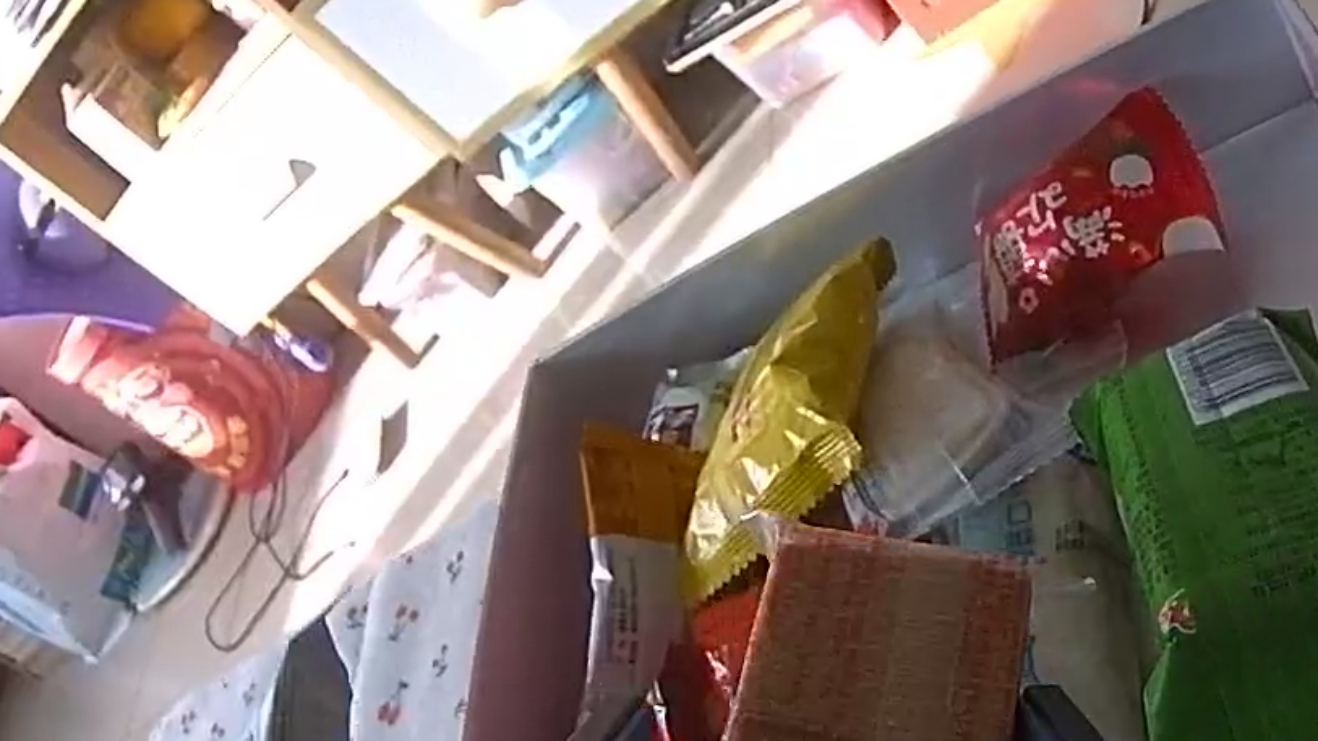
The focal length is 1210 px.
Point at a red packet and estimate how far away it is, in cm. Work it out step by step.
Position in the image: (1095, 226)
Endpoints: (985, 308), (1199, 153)
Size in pixels = √((1199 − 985)² + (308 − 153)²) = 264 px
True size ≈ 6.6 cm
Depth = focal length × true size ÷ size in pixels = 1210 × 6.6 ÷ 264 = 30.2 cm
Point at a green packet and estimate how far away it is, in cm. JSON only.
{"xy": [1281, 542], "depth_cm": 17.3}
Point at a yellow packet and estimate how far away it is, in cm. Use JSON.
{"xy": [795, 412], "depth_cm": 26.1}
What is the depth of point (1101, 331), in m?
0.283
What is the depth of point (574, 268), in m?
1.257
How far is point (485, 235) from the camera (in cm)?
125.6
